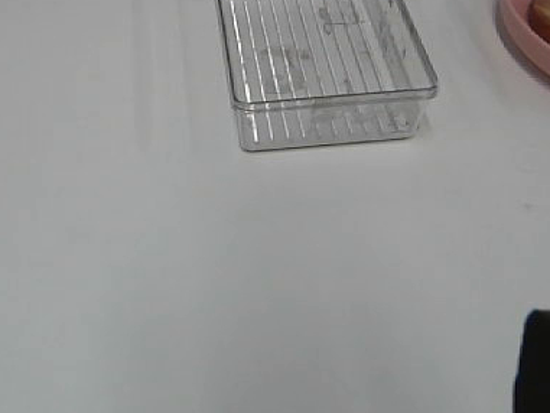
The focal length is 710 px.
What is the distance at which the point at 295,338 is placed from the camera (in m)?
0.394

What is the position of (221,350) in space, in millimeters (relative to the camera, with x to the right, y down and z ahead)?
(-29, 78, 387)

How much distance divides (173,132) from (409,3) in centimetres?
23.6

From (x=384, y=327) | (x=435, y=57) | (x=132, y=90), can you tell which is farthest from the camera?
(x=435, y=57)

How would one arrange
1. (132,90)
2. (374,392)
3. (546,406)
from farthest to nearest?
(132,90) → (374,392) → (546,406)

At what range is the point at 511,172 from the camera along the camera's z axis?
47.7 cm

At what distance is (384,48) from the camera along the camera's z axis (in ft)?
1.788

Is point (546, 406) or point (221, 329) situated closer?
point (546, 406)

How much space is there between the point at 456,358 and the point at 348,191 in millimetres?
125

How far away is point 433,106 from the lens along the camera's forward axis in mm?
514

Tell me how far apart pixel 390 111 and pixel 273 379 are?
0.636ft

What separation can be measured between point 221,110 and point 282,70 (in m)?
0.062

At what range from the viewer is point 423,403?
1.231ft

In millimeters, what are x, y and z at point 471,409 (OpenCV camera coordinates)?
(99, 102, 374)

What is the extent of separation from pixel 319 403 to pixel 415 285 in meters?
0.093

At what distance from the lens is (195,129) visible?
490 mm

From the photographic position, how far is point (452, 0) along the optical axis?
592mm

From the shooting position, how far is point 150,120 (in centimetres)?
49.3

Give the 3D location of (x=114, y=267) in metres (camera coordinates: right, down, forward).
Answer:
(-0.095, 0.036, 0.418)

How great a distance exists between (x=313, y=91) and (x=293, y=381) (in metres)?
0.225

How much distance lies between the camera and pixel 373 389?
14.89 inches

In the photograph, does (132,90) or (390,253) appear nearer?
(390,253)
